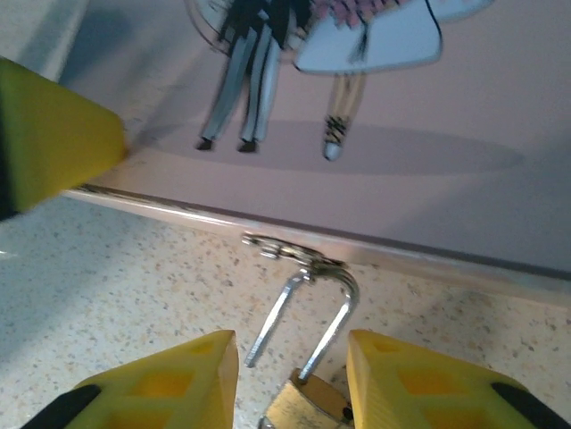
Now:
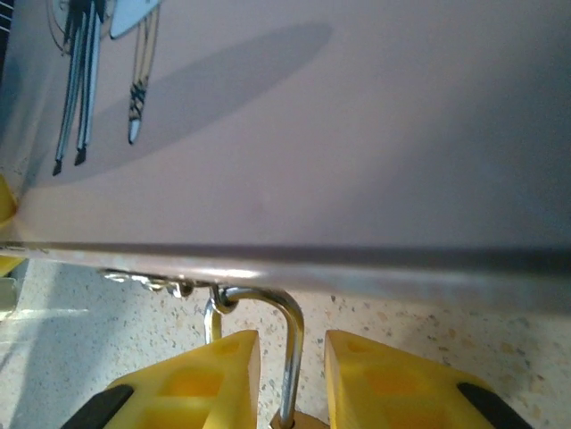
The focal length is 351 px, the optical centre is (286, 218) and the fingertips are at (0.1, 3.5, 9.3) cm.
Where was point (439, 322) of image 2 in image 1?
[426, 321]
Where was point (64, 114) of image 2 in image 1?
[216, 102]
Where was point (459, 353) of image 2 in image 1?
[438, 344]
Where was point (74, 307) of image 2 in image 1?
[34, 251]
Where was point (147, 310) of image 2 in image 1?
[137, 270]
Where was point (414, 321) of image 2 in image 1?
[407, 318]
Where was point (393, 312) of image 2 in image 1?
[392, 308]
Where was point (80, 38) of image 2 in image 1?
[246, 48]
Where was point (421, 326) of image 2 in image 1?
[412, 322]
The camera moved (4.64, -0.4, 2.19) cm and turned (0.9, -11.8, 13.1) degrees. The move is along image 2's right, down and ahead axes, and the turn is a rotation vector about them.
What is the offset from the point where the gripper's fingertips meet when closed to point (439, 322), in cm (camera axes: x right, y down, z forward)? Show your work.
Same point in image 1: (426, 321)
Lens distortion: small
With the camera's turn undone = (426, 321) rotated by (-0.9, 11.8, -13.1) degrees = (543, 292)
Parallax in x = 543 - 439 = 104 px
Pixels from centre = 543 - 286 = 257 px
Depth = (focal length · move right - pixels from centre · move ahead) / parallax = (351 · 4.64 - 257 · 2.19) / 104 = (1628.64 - 562.83) / 104 = 1065.81 / 104 = 10.2 cm
Right of the camera = (x - centre x) · depth / focal length = (439 - 286) · 10.2 / 351 = 4.4 cm
Down from the camera = (y - centre y) · depth / focal length = (322 - 218) · 10.2 / 351 = 3.0 cm
Offset = (right, down, depth) - fingertips = (4.4, 3.0, 10.2) - (0.1, 3.5, 9.3) = (4.3, -0.5, 0.9) cm
Between the fingers? maybe
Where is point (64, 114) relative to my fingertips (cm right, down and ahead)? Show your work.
Same point in image 1: (216, 102)
Lens distortion: small
With the camera's turn undone = (216, 102) rotated by (-0.9, 11.8, -13.1) degrees = (266, 121)
Parallax in x = 266 - 64 = 202 px
Pixels from centre = 266 - 286 = -20 px
Depth = (focal length · move right - pixels from centre · move ahead) / parallax = (351 · 4.64 - (-20) · 2.19) / 202 = (1628.64 - (-43.8)) / 202 = 1672.44 / 202 = 8.3 cm
Right of the camera = (x - centre x) · depth / focal length = (64 - 286) · 8.3 / 351 = -5.2 cm
Down from the camera = (y - centre y) · depth / focal length = (114 - 218) · 8.3 / 351 = -2.5 cm
Offset = (right, down, depth) - fingertips = (-5.2, -2.5, 8.3) - (0.1, 3.5, 9.3) = (-5.3, -6.0, -1.0) cm
Between the fingers? no
